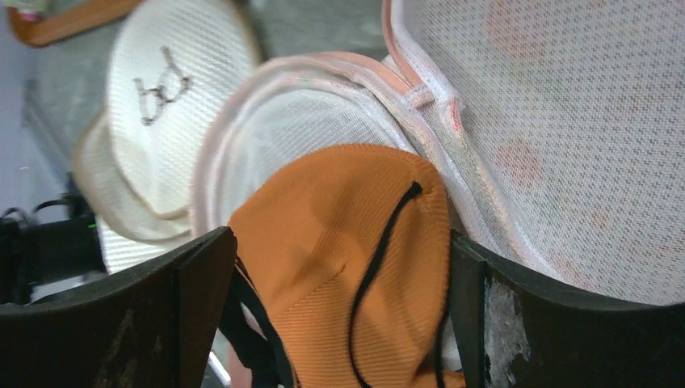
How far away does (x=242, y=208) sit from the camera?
0.17 m

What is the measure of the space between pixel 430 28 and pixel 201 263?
13.6 cm

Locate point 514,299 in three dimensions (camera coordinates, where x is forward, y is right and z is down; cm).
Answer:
(7.9, 3.8, 2.4)

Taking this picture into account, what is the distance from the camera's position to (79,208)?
1.382 feet

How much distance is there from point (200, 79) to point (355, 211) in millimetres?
152

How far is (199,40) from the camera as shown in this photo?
22.5 cm

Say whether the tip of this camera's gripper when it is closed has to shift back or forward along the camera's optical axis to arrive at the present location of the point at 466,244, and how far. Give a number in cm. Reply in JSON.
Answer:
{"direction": "back", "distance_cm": 3.2}

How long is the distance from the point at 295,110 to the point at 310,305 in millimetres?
93

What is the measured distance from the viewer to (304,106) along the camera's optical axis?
0.17 metres

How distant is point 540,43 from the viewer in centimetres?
13.4

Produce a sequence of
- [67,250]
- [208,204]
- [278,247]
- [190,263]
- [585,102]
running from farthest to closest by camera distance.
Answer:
[67,250] > [208,204] > [278,247] > [585,102] > [190,263]

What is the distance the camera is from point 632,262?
12.6 cm

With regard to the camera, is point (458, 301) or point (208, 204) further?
point (208, 204)

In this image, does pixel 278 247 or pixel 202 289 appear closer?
pixel 202 289

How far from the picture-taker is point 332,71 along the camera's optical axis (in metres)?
0.16

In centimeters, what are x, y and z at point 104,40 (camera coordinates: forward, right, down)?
(34.9, -24.6, -15.3)

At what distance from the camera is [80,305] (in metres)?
0.07

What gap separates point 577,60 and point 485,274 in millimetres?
91

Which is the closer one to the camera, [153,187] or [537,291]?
[537,291]

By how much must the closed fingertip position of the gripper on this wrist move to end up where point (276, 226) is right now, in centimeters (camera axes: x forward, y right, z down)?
(1.0, -2.7, -0.3)

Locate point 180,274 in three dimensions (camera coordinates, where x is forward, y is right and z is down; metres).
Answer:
(0.100, -0.048, 0.023)

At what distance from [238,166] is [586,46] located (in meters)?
0.17

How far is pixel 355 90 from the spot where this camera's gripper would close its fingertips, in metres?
0.07

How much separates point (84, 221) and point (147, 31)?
0.794 feet

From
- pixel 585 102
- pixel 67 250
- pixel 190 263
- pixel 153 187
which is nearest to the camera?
pixel 190 263

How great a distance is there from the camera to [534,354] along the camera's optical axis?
7.0 cm

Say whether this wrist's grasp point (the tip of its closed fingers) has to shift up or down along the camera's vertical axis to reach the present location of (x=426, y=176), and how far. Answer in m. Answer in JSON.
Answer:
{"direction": "up", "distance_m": 0.025}
